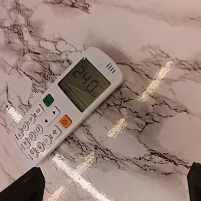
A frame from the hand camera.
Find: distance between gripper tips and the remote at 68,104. 8.0 centimeters
